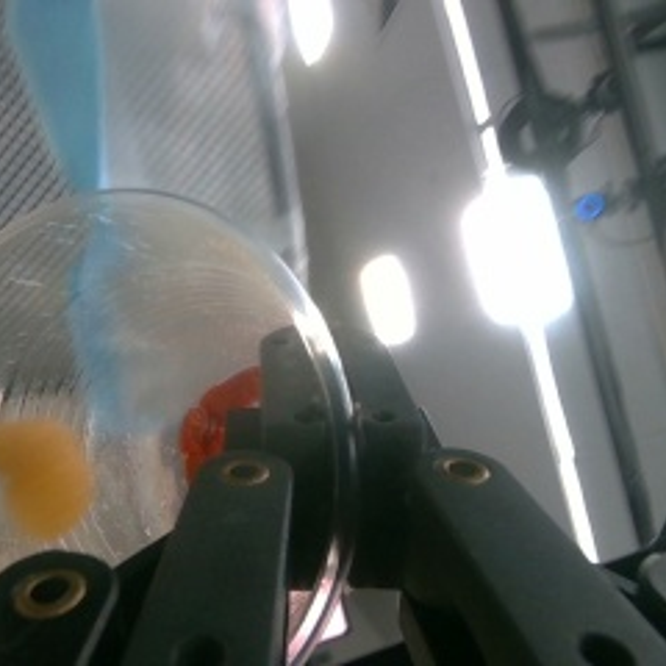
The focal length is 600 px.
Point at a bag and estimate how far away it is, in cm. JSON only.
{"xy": [59, 84], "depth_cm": 16.1}
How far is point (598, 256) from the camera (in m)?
1.58
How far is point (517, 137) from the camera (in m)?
1.50
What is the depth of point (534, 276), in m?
1.63
